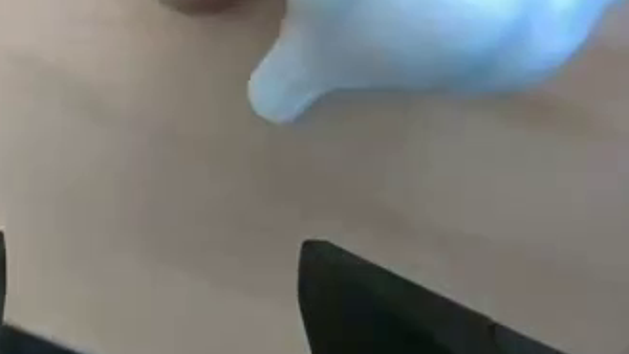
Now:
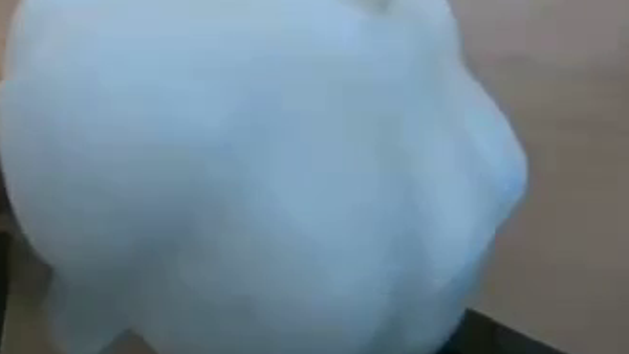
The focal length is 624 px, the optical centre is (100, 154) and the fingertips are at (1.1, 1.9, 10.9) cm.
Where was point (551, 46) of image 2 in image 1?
out of view
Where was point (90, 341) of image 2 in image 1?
[292, 98]
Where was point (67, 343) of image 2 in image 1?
[271, 105]
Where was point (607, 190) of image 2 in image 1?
out of view
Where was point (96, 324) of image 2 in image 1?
[302, 73]
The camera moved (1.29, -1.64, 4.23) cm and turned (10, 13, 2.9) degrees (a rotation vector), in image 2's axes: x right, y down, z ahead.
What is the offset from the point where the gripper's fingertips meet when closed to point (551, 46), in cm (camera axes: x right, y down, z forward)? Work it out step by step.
In image 1: out of view, so can't triangulate
Depth by eye ≈ 9.8 cm
Right of the camera = (x - centre x) · depth / focal length = (551 - 100) · 9.8 / 624 = 7.1 cm
Down from the camera = (y - centre y) · depth / focal length = (46 - 154) · 9.8 / 624 = -1.7 cm
Offset = (right, down, depth) - fingertips = (7.1, -1.7, 9.8) - (1.1, 1.9, 10.9) = (6.0, -3.6, -1.1) cm
If I closed now, would that point be between the fingertips? no
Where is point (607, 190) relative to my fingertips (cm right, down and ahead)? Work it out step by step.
In image 1: out of view, so can't triangulate
Depth by eye ≈ 10.4 cm
Right of the camera = (x - centre x) · depth / focal length = (607 - 100) · 10.4 / 624 = 8.5 cm
Down from the camera = (y - centre y) · depth / focal length = (190 - 154) · 10.4 / 624 = 0.6 cm
Offset = (right, down, depth) - fingertips = (8.5, 0.6, 10.4) - (1.1, 1.9, 10.9) = (7.4, -1.3, -0.5) cm
If I closed now, would that point be between the fingertips? no
